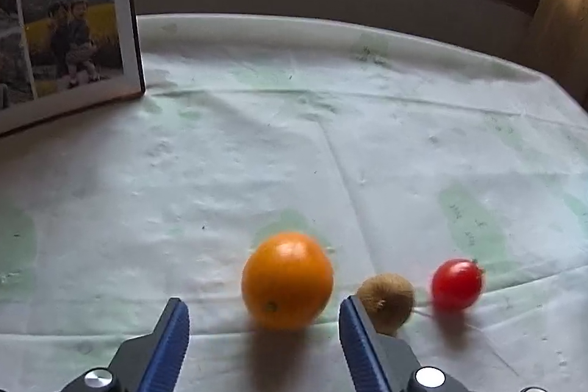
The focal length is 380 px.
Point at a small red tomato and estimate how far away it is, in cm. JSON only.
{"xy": [457, 285], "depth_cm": 15.7}
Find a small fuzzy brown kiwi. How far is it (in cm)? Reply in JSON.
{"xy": [385, 300], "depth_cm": 14.6}
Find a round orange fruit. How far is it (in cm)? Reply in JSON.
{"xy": [288, 280], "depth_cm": 13.4}
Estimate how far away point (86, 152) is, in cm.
21.5
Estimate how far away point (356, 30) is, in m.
0.346
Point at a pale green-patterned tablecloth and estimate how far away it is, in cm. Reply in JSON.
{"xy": [207, 174], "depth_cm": 21.3}
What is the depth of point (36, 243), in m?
0.167
